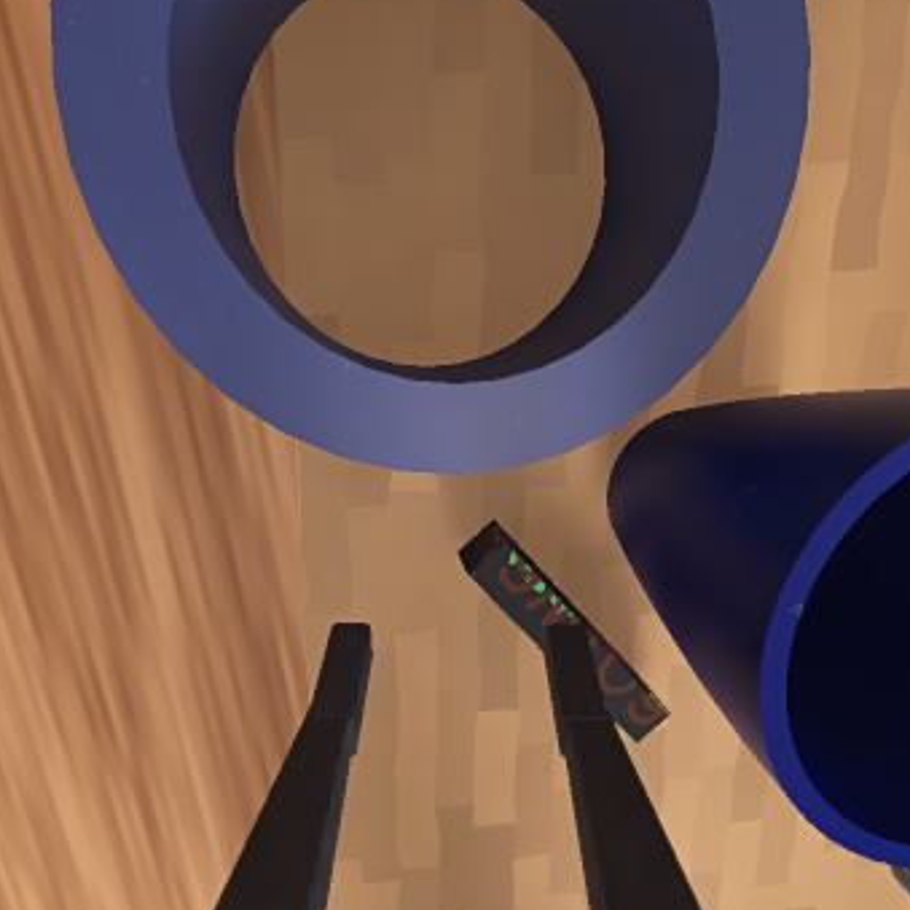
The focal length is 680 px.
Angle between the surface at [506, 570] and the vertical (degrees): 89
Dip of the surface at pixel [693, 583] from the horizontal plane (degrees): 84
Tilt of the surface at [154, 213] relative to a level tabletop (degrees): 0
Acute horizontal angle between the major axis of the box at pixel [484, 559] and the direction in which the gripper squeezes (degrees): 48
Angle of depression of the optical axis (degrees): 77
